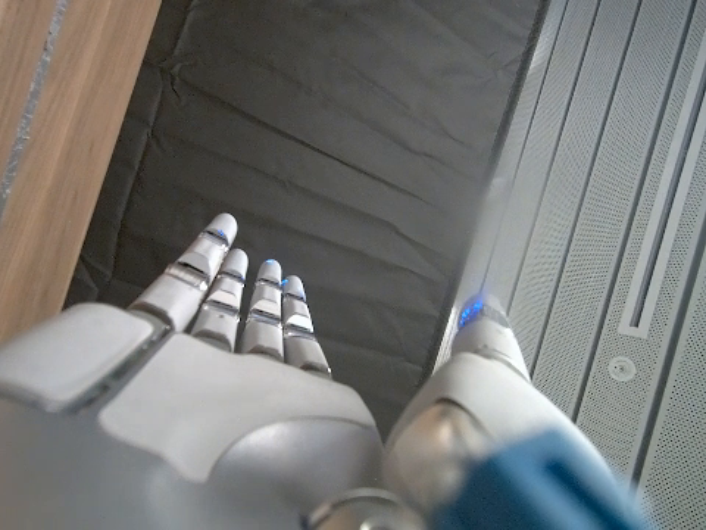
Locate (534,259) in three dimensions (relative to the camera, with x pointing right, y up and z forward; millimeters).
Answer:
(801, 18, 1578)

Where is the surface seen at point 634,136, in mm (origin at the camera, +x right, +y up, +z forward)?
(1030, 437, 1362)

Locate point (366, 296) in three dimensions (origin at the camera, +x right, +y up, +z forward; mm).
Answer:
(29, -70, 781)

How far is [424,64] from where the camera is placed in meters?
0.81

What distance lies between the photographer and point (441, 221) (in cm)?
84.9

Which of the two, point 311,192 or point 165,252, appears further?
point 311,192

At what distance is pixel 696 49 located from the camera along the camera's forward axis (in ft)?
4.19

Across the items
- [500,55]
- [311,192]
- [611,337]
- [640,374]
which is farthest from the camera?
[611,337]

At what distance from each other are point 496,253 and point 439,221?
1.04 meters

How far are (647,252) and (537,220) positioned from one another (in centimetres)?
47.6

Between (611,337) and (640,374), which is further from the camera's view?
(611,337)

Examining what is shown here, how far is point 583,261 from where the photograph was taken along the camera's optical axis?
1383mm

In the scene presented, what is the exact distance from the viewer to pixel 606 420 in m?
1.14

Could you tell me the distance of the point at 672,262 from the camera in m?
1.12

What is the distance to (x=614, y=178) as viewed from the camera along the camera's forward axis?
138.0 centimetres

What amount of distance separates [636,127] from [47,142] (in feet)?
5.80

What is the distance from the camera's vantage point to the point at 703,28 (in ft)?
4.20

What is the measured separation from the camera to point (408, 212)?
0.81 m

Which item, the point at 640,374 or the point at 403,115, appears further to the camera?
the point at 640,374

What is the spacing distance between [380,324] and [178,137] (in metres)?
0.57

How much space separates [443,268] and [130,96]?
761 millimetres

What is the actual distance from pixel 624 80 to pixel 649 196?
52.4 centimetres

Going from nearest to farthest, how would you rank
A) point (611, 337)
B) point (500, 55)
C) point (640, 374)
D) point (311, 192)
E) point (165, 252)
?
point (165, 252), point (311, 192), point (500, 55), point (640, 374), point (611, 337)
